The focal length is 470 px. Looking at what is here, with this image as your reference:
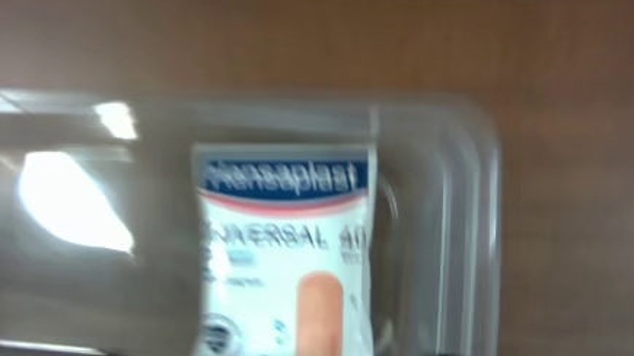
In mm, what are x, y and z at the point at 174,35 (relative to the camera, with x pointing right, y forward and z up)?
(-75, 247, 74)

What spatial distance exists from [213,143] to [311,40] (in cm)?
7.3

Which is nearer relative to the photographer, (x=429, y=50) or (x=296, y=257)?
(x=296, y=257)

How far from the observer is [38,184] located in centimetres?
24.8

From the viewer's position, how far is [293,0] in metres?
0.245

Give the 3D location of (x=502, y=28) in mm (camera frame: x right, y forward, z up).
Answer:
(90, 240, 73)

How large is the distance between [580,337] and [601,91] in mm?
119

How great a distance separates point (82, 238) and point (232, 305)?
0.337 ft

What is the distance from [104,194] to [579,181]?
9.48 inches

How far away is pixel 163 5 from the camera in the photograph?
248mm

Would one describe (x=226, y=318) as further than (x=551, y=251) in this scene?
No

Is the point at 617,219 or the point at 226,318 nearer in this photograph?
the point at 226,318

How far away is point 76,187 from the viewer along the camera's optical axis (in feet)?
0.811

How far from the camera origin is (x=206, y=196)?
0.204 metres

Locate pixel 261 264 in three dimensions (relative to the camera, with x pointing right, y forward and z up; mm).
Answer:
(-24, 201, -37)

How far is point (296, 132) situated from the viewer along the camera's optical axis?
0.796ft

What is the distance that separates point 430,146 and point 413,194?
2.5 centimetres

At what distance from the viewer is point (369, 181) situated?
197 mm

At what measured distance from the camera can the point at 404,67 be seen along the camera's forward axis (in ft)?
0.791

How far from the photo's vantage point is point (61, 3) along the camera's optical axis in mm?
251

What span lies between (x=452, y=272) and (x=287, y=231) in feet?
0.299
